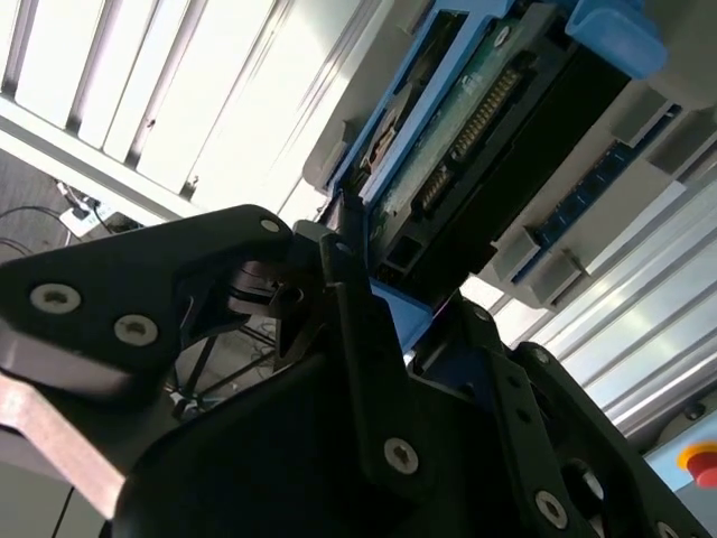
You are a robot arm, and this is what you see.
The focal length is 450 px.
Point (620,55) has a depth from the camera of 9 centimeters.
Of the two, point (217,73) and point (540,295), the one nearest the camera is point (217,73).
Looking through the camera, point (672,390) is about 39 centimeters away.
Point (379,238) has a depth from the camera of 13 centimeters.
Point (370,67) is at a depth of 25 centimeters.
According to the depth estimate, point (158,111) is 28 centimeters from the camera.
